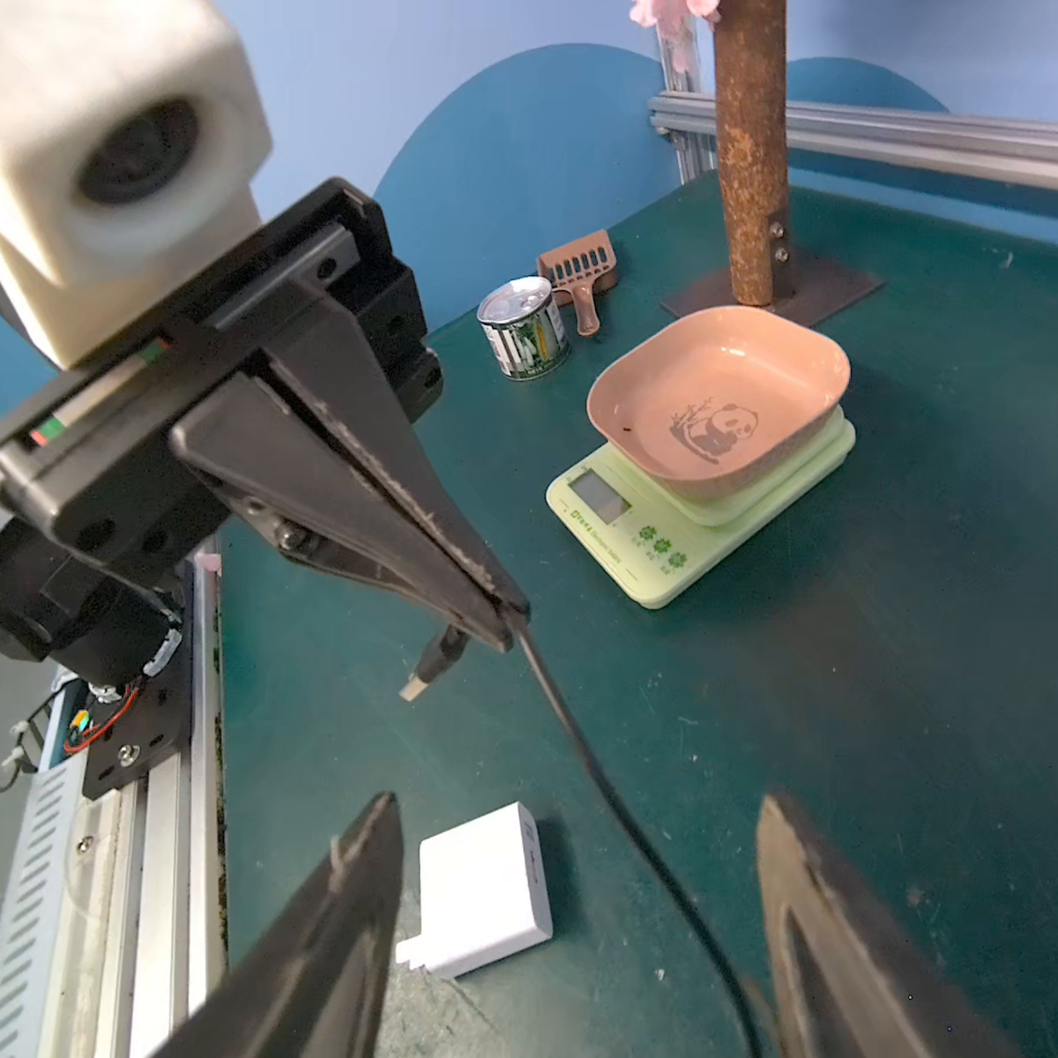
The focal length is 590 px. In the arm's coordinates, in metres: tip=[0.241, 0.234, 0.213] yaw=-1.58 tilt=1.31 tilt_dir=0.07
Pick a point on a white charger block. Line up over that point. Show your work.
White charger block: pixel (481, 861)
Going straight down, the gripper lands at: (715, 1054)
Gap right in the picture ≈ -0.095 m
Gap up in the picture ≈ 0.063 m
Picture right, in the arm's axes = (cos(yaw), sin(yaw)) = (cos(-1.58), sin(-1.58)) = (-0.009, -1.000)
Picture up, in the arm's axes = (-sin(yaw), cos(yaw)) = (1.000, -0.009)
Move = gap right × picture right + gap up × picture up = -0.095 × (-0.009, -1.000) + 0.063 × (1.000, -0.009) = (0.064, 0.094) m
Target = tip + move = (0.241, 0.234) + (0.064, 0.094) = (0.305, 0.328) m
Distance to move = √(0.064² + 0.094²) = 0.114 m
Lined up before the move (within 0.02 m)? 0.114 ≥ 0.02, so no
